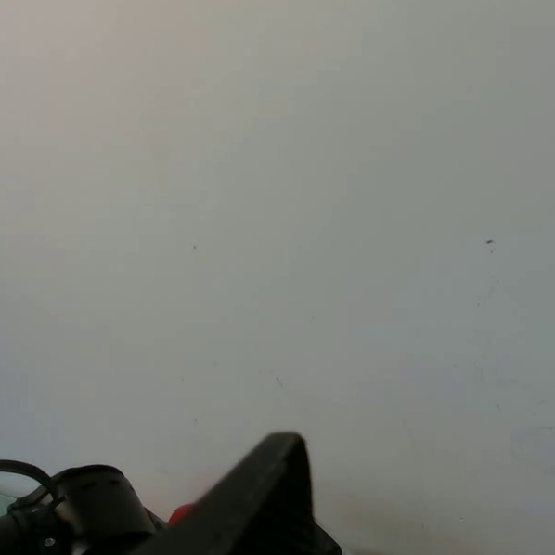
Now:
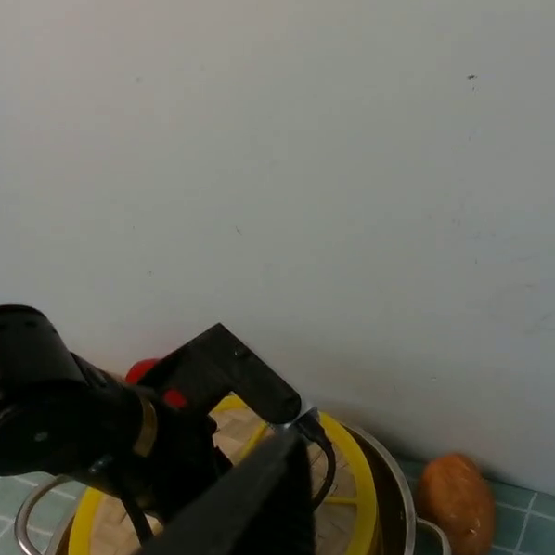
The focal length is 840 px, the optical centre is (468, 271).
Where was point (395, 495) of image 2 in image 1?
out of view
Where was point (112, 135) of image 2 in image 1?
[172, 299]
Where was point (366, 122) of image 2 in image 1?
[398, 285]
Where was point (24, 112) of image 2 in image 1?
[94, 280]
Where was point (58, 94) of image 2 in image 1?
[126, 264]
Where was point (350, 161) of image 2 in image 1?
[384, 319]
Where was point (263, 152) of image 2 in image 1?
[306, 313]
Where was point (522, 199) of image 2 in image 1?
[540, 352]
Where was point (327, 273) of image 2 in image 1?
[361, 421]
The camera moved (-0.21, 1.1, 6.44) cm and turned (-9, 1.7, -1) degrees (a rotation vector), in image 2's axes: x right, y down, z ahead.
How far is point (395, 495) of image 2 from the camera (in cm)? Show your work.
Match in image 1: out of view, so can't triangulate
Depth ≈ 68.8 cm
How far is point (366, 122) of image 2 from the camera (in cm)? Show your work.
Match in image 1: (398, 285)
Lens distortion: small
Without the rotation = (398, 285) rotated by (9, -1.7, 1) degrees = (373, 151)
Parallax in y = 151 - 122 = 29 px
Pixels from centre = 151 - 271 = -120 px
Depth = (focal length * move down - pixels from centre * move ahead) / parallax = (840 * 1.1 - (-120) * 6.44) / 29 = (924 - (-772.8)) / 29 = 1696.8 / 29 = 58.5 cm
